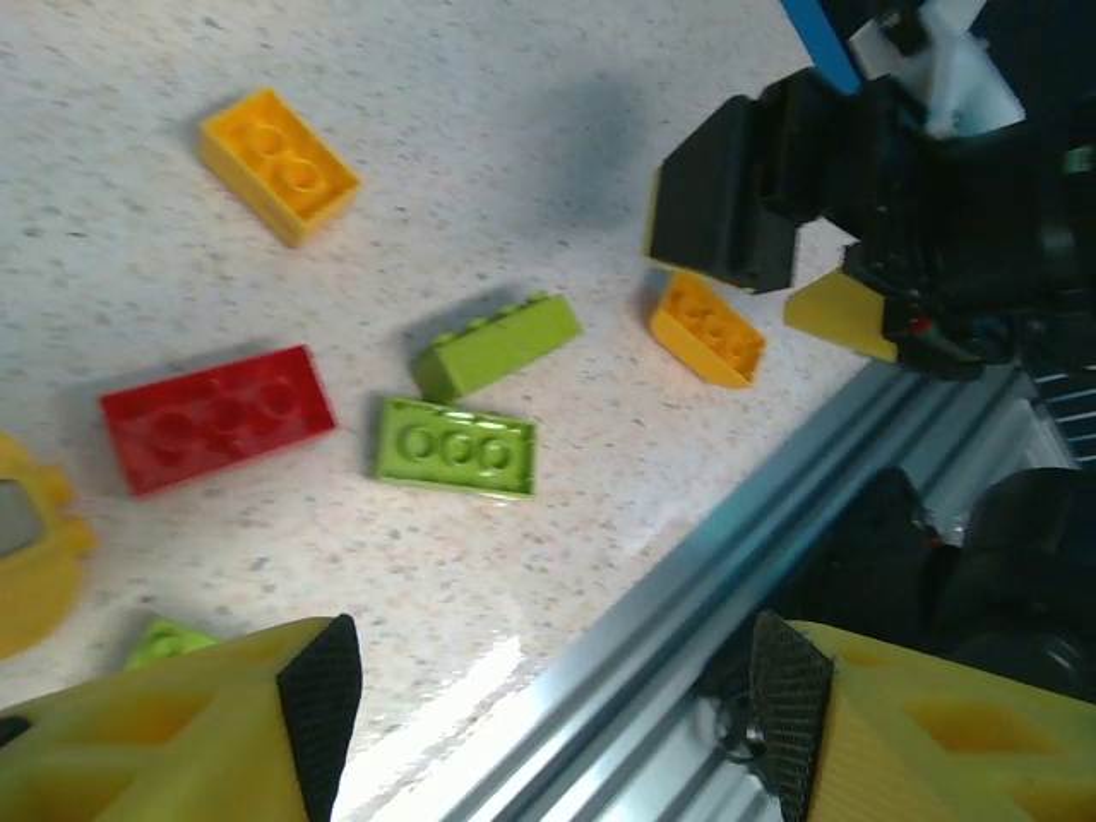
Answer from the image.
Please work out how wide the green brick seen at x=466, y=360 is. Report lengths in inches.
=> 0.9 inches
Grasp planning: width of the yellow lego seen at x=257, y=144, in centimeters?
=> 3.5 centimeters
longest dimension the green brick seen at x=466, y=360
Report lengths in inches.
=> 2.7 inches
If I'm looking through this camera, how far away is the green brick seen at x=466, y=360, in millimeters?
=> 248 millimeters
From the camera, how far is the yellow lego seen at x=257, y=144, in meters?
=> 0.240 meters
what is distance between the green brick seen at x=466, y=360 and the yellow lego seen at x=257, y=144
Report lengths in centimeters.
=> 10.9 centimeters
